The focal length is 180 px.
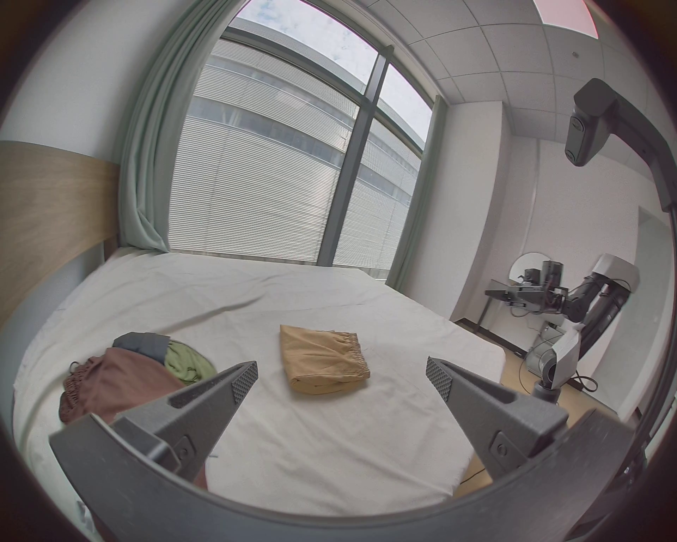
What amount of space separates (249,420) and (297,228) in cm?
136.4

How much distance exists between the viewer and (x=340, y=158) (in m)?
1.49

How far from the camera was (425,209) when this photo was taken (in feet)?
6.63

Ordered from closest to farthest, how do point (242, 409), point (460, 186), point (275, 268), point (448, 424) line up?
point (242, 409) < point (448, 424) < point (275, 268) < point (460, 186)

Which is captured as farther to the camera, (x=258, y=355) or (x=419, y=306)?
(x=419, y=306)

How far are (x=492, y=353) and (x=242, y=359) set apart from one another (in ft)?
3.88

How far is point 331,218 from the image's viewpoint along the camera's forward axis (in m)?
1.62

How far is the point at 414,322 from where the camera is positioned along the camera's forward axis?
947mm

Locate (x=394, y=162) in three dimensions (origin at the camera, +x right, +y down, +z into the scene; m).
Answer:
(0.621, -1.198, 1.793)

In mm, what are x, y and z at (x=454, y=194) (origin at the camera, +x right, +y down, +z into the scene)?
(1333, -877, 1790)

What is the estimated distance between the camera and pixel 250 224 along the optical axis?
121.5cm

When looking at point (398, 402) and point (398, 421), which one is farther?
point (398, 402)

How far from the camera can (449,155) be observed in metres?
1.78

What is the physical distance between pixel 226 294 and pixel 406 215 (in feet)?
6.77

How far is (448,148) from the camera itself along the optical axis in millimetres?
1783

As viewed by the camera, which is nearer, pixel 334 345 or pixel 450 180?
pixel 334 345

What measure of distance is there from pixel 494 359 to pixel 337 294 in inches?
37.46

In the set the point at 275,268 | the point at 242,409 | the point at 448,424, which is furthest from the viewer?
the point at 275,268

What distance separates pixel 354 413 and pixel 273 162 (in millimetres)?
1469

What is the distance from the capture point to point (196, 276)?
28.62 inches

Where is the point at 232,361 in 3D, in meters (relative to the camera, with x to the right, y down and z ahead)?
(-0.270, 0.231, 0.398)

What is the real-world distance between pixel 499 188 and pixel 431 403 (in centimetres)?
241.1

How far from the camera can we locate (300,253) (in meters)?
1.56
